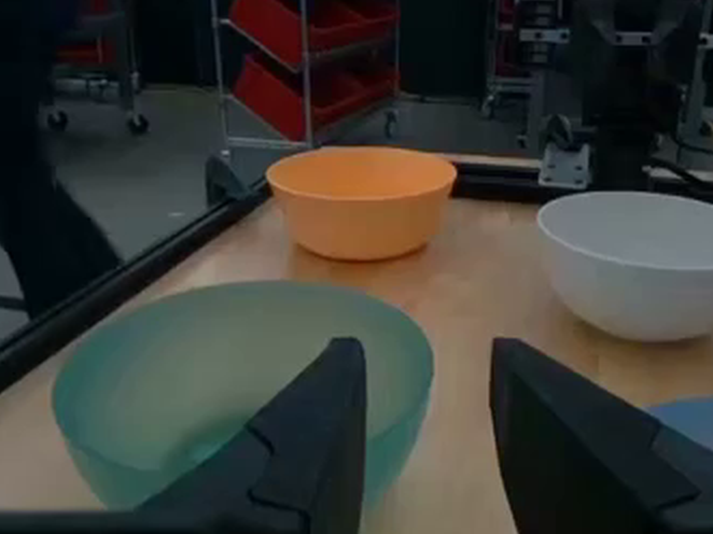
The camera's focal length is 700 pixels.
The distance from the camera to the surface at <416, 24> comes out to 360 centimeters.
The distance from the camera to the surface at <455, 72> comes out to 364 centimeters.
The distance from the camera to the surface at <296, 69> comes out to 283 centimeters.
The distance from the camera to the surface at <115, 438> comes out to 35 centimeters.
